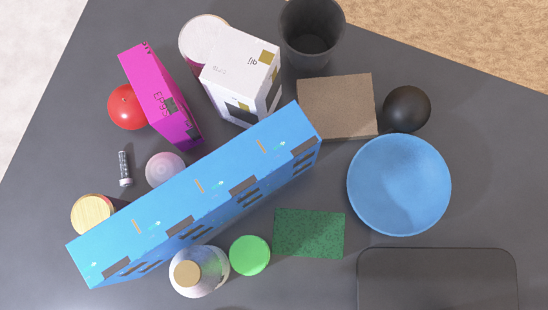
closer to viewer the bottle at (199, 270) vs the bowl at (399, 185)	The bottle.
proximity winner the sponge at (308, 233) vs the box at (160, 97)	The box.
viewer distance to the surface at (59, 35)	64 inches.
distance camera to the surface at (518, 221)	30 inches.
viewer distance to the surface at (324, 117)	30 inches.
